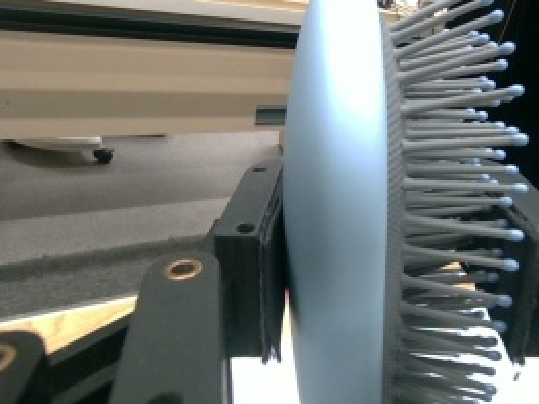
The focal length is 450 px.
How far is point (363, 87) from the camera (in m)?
0.073
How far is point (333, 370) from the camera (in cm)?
7.3
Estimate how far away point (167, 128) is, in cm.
131.3
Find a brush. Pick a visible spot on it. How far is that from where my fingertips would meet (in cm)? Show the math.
Where the fingertips would meet: at (370, 197), depth ≈ 11.4 cm
Brush: at (382, 337), depth ≈ 7.2 cm
Forward = object depth − fingertip depth = 7.2 − 11.4 = -4.2 cm
Right of the fingertips ≈ -0.2 cm
Down from the fingertips ≈ 2.0 cm
Total distance = √(forward² + right² + down²) = √((-4.2)² + (-0.2)² + 2.0²) = 4.7 cm
